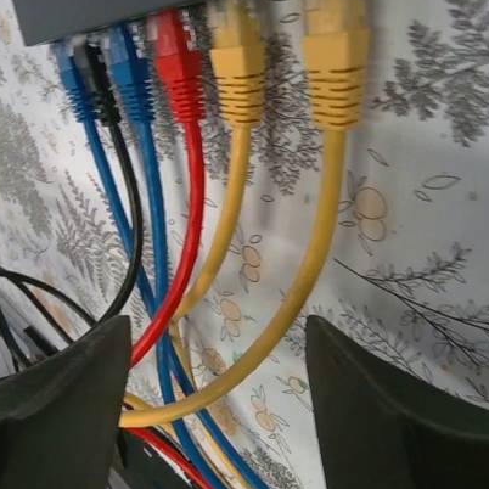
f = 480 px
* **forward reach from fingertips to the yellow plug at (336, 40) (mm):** 24
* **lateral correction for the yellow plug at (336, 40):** right
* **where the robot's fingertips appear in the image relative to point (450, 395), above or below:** above
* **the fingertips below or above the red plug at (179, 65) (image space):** below
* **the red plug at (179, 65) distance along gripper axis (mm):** 59
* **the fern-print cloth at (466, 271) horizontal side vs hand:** right
